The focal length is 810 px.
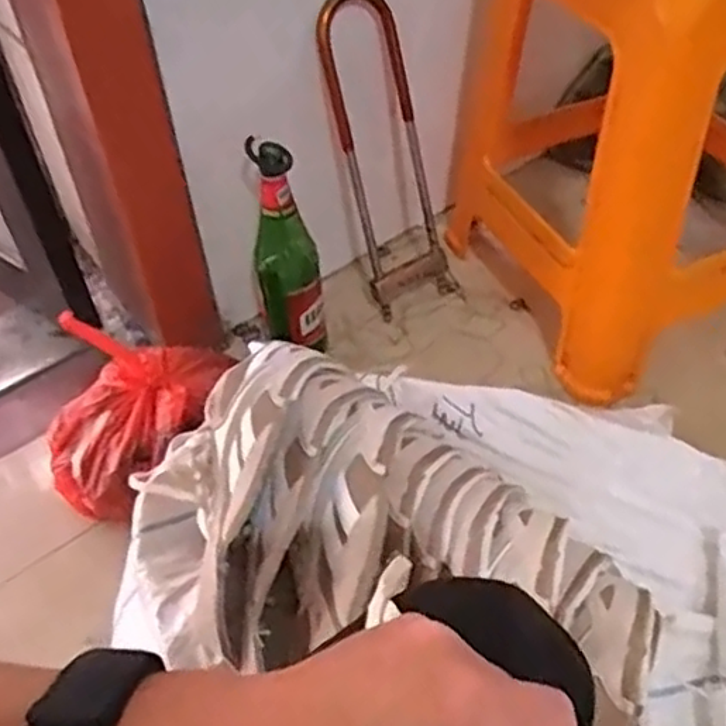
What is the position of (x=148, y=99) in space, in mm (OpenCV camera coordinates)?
(-246, -304, 947)

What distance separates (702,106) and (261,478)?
0.503m

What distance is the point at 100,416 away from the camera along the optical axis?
0.825 metres

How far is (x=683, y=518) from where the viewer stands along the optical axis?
2.430 ft

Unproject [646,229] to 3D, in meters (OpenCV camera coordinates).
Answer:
(0.278, -0.132, 0.780)

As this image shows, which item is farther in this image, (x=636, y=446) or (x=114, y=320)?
(x=114, y=320)

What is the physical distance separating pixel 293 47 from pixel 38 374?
470mm

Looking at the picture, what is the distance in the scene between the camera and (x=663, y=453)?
2.598 ft

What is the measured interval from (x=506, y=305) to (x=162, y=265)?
0.471 m

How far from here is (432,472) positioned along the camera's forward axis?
0.597 meters

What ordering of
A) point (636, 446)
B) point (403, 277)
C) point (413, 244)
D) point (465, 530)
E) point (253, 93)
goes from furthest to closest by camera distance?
point (413, 244), point (403, 277), point (253, 93), point (636, 446), point (465, 530)

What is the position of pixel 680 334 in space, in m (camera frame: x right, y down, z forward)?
(0.383, -0.034, 0.959)

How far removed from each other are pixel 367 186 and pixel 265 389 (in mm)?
492

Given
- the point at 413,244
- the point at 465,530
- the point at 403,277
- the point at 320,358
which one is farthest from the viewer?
the point at 413,244

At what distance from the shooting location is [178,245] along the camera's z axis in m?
1.108

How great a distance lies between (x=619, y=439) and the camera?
0.790 m

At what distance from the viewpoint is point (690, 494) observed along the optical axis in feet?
2.496

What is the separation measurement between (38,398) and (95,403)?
14.8cm

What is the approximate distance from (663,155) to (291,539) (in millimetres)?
479

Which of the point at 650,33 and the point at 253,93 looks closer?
the point at 650,33

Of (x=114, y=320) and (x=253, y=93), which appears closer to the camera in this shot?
(x=253, y=93)

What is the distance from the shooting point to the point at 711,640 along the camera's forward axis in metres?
0.674

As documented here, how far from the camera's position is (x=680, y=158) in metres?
0.737
